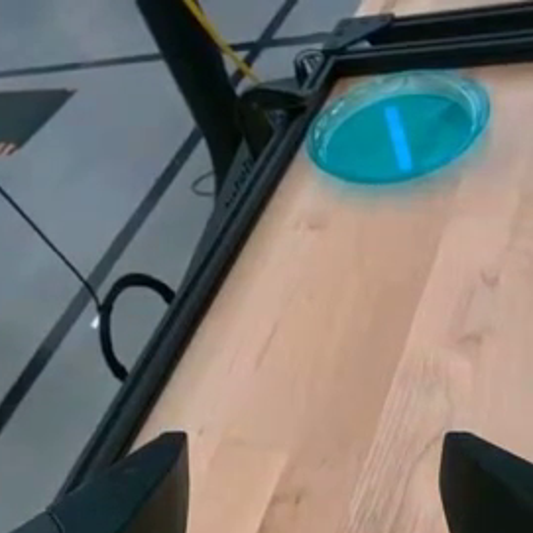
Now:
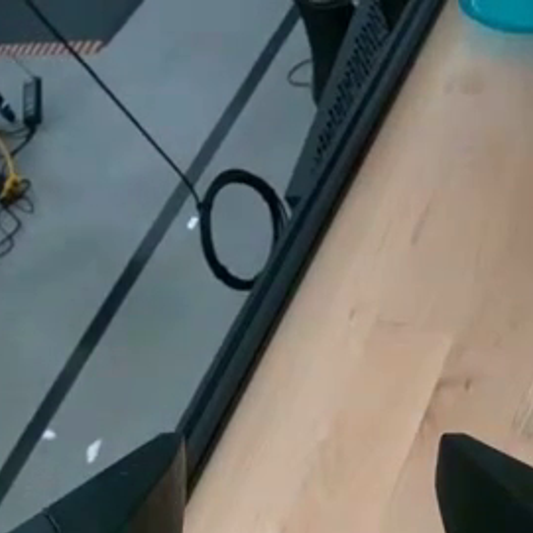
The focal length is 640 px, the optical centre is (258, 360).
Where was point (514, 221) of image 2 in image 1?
[344, 348]
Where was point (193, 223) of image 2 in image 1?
[95, 323]
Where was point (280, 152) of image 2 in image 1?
[180, 256]
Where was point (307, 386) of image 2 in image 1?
hidden
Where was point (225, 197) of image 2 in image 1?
[125, 300]
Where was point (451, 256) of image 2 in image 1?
[290, 379]
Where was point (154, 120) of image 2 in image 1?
[62, 222]
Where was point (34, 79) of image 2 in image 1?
out of view
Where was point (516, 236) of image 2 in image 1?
[345, 362]
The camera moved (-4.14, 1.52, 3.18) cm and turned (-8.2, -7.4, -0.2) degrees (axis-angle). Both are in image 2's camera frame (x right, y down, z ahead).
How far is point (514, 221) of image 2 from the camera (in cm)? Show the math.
Match in image 1: (344, 348)
Lens distortion: small
Corrected for the turn = (344, 348) rotated by (8.2, 7.4, 0.2) degrees = (432, 254)
Shift in x = 432 − 514 = -82 px
Pixels from centre = 432 − 258 = 174 px
Depth = (focal length × move right − pixels from centre × move ahead) ÷ shift = (640 × (-4.14) − 174 × 3.18) ÷ (-82) = (-2649.6 − 553.32) ÷ (-82) = -3202.92 ÷ (-82) = 39.1 cm
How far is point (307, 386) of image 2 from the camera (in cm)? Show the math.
Match in image 1: hidden, so can't triangulate
Estimated depth ≈ 38.5 cm
